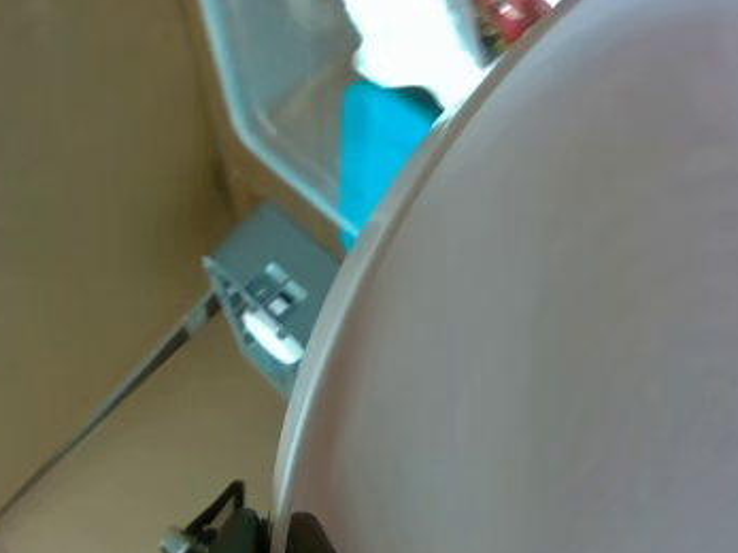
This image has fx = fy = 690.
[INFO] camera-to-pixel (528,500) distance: 5 inches.
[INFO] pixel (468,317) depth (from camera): 4 inches.
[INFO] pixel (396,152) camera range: 20 inches.
